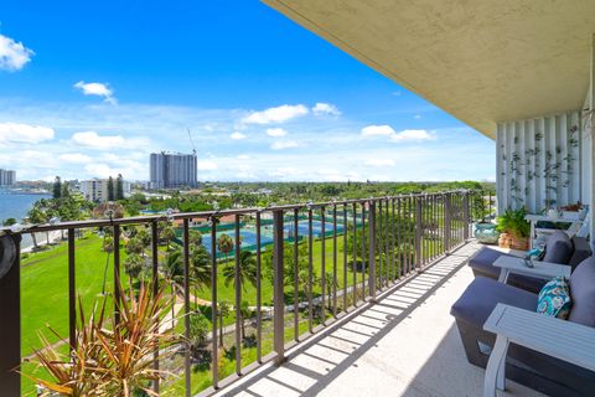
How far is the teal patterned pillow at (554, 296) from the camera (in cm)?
184.8
